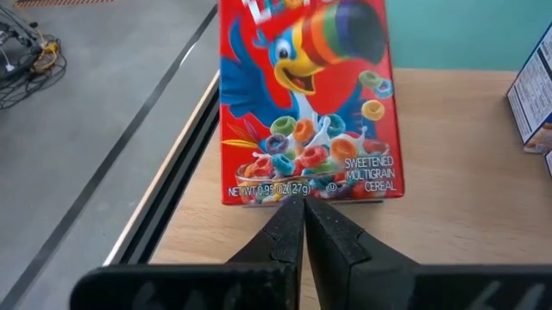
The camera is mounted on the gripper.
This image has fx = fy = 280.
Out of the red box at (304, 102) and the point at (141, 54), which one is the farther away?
It's the point at (141, 54).
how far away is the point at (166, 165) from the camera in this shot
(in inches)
Close to 8.7 in.
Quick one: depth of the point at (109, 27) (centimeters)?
Roughly 230.3 cm from the viewpoint.
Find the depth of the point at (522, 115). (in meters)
It's roughly 0.145 m from the lens.
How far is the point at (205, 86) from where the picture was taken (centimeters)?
About 166.3 cm.
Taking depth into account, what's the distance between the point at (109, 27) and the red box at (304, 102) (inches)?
Estimated: 110.4 in.
